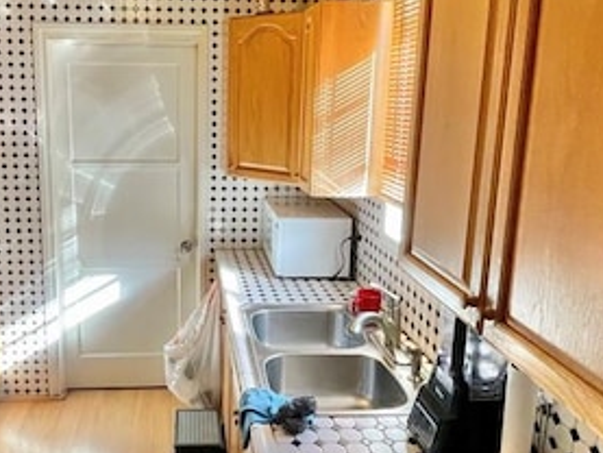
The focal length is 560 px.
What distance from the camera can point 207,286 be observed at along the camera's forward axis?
120 inches

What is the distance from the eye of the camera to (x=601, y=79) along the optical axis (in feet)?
2.43

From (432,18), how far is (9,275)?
2.58 metres

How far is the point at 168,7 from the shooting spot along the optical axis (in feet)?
8.88

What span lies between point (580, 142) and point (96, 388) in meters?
3.04

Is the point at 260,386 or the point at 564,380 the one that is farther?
the point at 260,386

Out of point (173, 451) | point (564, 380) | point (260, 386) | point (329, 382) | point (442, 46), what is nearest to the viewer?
point (564, 380)

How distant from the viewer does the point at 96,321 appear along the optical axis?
307cm

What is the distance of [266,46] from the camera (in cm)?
236

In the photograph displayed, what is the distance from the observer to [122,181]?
2920 millimetres

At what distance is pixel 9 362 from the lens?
2.98 metres

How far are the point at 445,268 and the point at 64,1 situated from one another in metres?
2.38

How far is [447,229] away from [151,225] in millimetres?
2160

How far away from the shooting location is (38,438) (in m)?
2.73

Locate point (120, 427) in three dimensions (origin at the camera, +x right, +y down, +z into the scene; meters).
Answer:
(-0.96, 1.04, 2.89)

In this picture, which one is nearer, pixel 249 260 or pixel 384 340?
pixel 384 340

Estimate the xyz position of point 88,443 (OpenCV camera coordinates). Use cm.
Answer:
(-108, 107, 274)

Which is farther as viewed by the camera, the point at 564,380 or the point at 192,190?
the point at 192,190

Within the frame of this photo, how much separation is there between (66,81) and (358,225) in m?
1.64

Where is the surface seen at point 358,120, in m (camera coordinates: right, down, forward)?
(0.18, -0.39, 2.06)

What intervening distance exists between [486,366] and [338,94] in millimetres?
1078

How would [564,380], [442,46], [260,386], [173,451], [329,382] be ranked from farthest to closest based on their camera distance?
[173,451] → [329,382] → [260,386] → [442,46] → [564,380]

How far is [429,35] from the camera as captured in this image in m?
1.21
